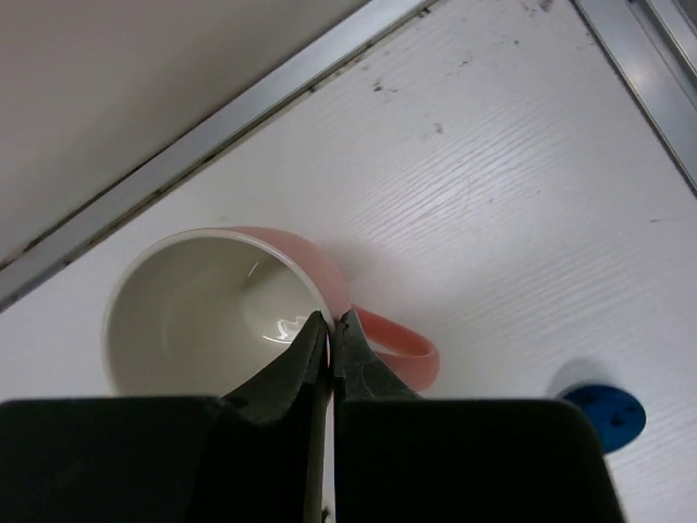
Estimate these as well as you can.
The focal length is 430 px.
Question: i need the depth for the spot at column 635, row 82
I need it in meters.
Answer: roughly 0.242 m

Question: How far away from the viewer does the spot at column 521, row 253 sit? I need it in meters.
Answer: roughly 0.257 m

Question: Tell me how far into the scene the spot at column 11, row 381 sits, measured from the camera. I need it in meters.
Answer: roughly 0.357 m

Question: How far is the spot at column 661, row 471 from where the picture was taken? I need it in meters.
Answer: roughly 0.240 m

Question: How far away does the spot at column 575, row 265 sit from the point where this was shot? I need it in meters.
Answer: roughly 0.250 m

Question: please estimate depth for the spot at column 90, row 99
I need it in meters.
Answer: roughly 0.243 m

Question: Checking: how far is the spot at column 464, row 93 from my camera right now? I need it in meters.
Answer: roughly 0.265 m

